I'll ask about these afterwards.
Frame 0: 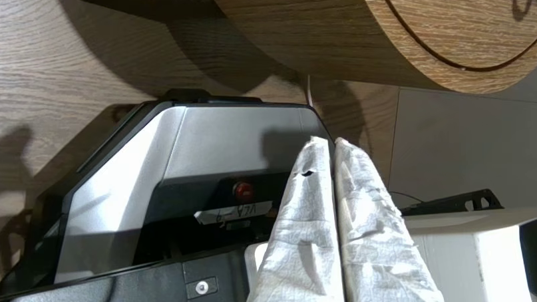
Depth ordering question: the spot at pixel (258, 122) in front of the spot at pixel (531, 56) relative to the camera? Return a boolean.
false
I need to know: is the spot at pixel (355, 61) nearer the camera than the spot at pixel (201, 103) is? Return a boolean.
true
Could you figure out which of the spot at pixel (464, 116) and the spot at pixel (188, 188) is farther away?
The more distant is the spot at pixel (464, 116).
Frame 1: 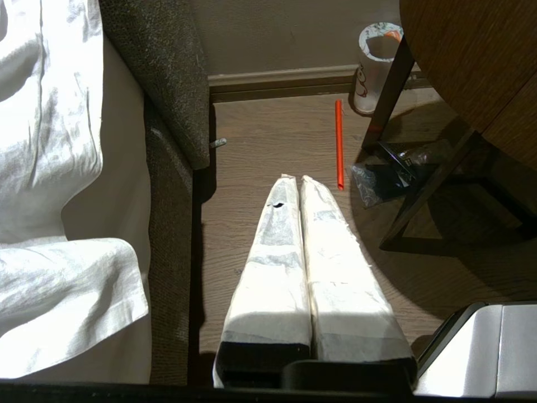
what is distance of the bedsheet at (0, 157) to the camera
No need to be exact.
It's 187 millimetres away.
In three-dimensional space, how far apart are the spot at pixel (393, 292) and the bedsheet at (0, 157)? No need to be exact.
Just about 716 millimetres.
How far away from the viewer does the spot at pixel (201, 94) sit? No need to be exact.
The depth is 680 millimetres.
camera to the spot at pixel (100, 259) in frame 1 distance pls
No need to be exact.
210 millimetres from the camera.
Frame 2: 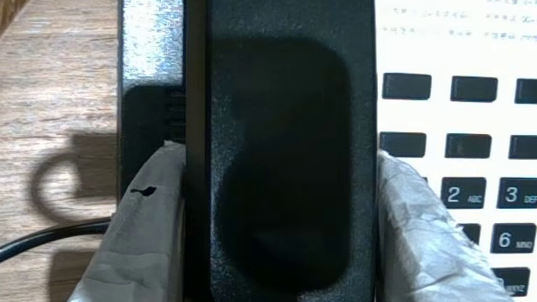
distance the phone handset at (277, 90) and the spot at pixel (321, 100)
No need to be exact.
~8 millimetres
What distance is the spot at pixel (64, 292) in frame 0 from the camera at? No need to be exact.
Approximately 331 millimetres.
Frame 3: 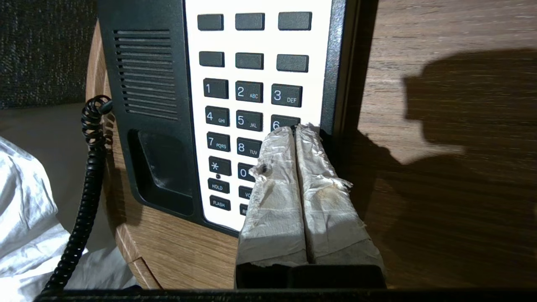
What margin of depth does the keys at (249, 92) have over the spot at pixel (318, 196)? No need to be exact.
My estimate is 42 millimetres.
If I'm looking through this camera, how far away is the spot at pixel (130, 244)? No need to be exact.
Close to 279 millimetres.
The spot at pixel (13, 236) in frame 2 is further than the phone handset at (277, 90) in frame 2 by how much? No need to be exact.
About 107 millimetres further away.
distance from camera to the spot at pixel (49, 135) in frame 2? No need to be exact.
209 millimetres.
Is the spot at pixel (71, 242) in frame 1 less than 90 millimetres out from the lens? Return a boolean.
false
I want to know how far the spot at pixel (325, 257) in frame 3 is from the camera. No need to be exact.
Depth: 74 millimetres.
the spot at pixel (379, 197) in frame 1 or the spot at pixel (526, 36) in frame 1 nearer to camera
Going with the spot at pixel (526, 36) in frame 1.
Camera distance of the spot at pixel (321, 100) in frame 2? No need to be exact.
I'd estimate 100 millimetres.
